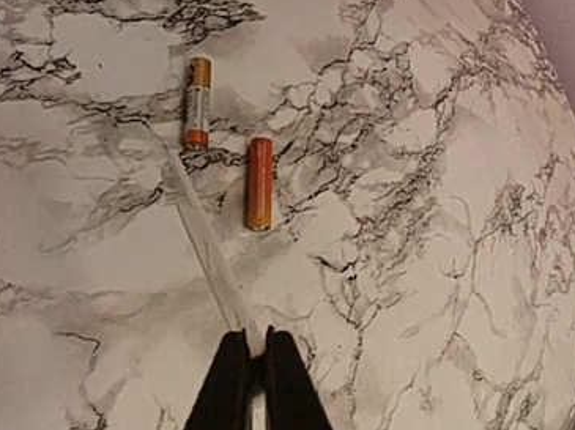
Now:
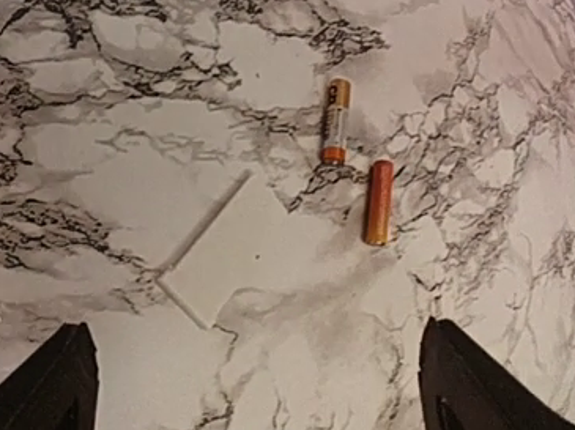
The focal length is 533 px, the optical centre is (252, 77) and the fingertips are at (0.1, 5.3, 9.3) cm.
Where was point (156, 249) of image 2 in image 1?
out of view
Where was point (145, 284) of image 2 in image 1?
out of view
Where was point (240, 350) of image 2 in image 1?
[105, 358]
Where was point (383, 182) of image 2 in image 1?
[260, 161]
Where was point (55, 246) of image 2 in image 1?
out of view
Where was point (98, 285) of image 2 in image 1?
out of view
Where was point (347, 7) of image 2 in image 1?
out of view
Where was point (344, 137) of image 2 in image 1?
[204, 118]
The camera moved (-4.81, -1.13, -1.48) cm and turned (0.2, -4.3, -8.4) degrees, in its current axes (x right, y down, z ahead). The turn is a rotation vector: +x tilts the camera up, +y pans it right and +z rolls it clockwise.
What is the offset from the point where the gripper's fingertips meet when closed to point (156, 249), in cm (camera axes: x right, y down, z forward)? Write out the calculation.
Match in image 1: out of view, so can't triangulate
Depth ≈ 17.6 cm
Right of the camera ≈ -3.3 cm
Down from the camera ≈ 6.0 cm
From the fingertips = (right, down, depth) - fingertips = (-3.3, 6.0, 17.6) - (0.1, 5.3, 9.3) = (-3.4, 0.7, 8.3) cm
Between the fingers? no
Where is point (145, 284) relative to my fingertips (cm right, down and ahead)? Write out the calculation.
Match in image 1: out of view, so can't triangulate
Depth ≈ 16.8 cm
Right of the camera ≈ -3.6 cm
Down from the camera ≈ 7.0 cm
From the fingertips = (right, down, depth) - fingertips = (-3.6, 7.0, 16.8) - (0.1, 5.3, 9.3) = (-3.7, 1.7, 7.5) cm
Between the fingers? no
